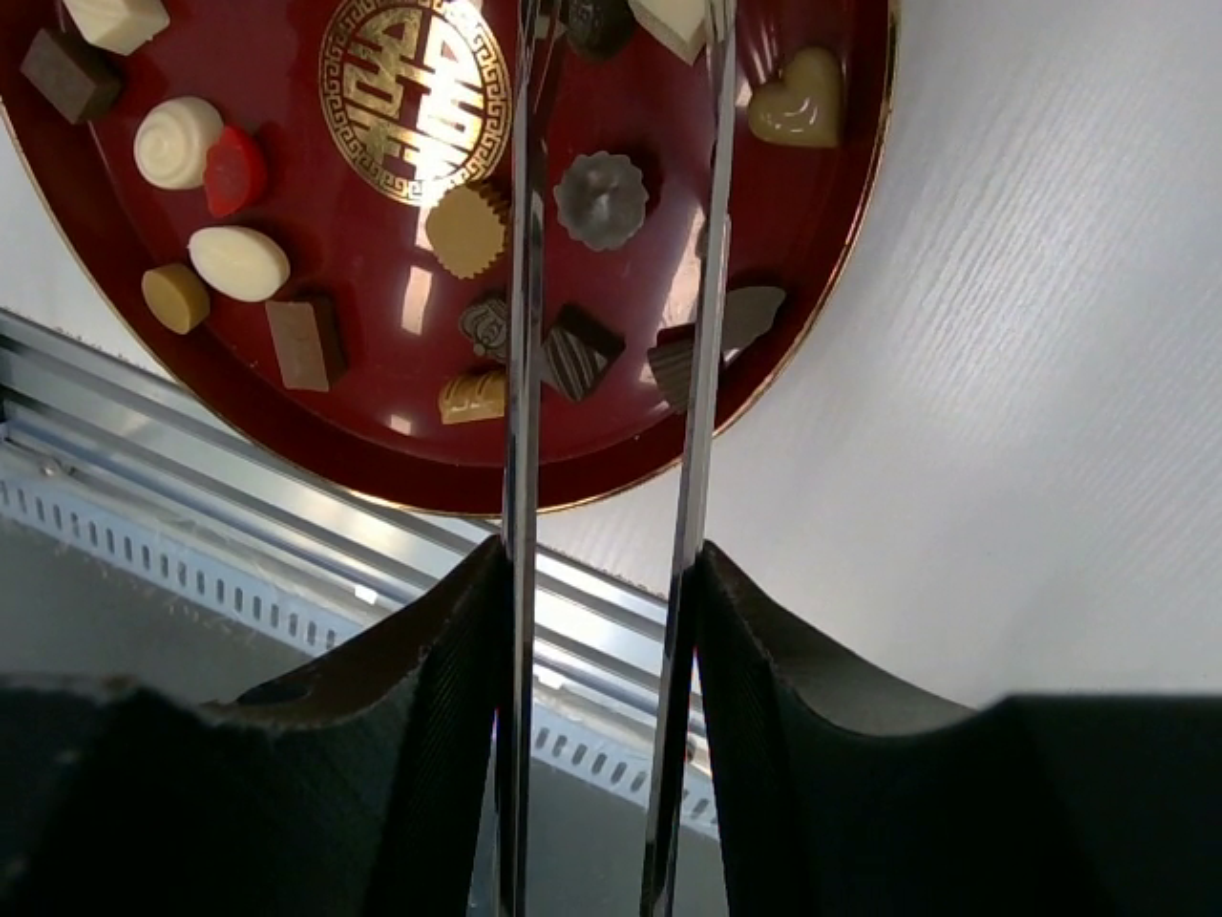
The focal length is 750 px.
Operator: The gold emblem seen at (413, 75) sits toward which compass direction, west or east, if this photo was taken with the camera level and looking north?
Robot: west
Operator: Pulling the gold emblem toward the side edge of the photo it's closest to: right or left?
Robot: left
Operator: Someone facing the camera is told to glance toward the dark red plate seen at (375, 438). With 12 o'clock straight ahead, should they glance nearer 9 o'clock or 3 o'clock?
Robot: 3 o'clock
